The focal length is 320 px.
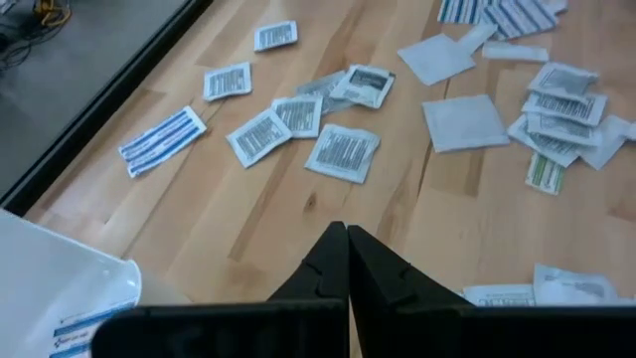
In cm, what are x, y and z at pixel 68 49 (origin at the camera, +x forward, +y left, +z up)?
(209.8, 166.4, 87.4)

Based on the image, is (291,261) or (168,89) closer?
(291,261)

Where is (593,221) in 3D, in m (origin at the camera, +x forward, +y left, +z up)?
(0.230, -0.198, -0.028)

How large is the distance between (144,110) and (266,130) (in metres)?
0.163

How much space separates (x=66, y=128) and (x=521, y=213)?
0.451 m

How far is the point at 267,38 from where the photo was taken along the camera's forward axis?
40.4cm

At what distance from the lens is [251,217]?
278 mm

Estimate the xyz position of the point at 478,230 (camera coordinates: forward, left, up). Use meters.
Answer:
(0.241, -0.119, -0.036)

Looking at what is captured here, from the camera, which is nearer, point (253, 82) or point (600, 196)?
point (600, 196)

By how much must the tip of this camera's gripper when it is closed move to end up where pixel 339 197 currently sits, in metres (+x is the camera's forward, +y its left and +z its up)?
(0.165, -0.006, 0.006)

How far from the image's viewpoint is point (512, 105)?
295 mm

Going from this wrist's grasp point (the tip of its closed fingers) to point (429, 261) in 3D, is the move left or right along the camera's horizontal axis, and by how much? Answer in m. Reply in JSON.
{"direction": "right", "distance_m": 0.070}

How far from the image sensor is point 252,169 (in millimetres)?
304

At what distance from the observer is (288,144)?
0.313 metres

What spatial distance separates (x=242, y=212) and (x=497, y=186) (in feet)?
0.696

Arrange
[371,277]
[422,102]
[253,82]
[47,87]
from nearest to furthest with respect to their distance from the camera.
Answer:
[371,277]
[422,102]
[253,82]
[47,87]

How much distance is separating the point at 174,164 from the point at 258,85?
127 millimetres

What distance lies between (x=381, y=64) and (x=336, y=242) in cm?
30.6

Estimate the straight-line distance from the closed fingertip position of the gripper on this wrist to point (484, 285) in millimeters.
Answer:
157

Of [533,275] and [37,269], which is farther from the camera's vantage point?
[37,269]

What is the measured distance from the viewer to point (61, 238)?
0.242 metres

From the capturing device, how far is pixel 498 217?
0.244m

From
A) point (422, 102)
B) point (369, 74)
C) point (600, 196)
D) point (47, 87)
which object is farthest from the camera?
point (47, 87)

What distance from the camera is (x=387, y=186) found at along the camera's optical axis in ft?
0.895

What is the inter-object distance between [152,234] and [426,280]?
0.912 ft

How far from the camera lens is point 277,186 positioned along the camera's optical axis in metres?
0.290

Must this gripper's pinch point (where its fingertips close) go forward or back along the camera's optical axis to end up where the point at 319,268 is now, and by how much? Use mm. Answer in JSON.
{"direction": "back", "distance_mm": 37}
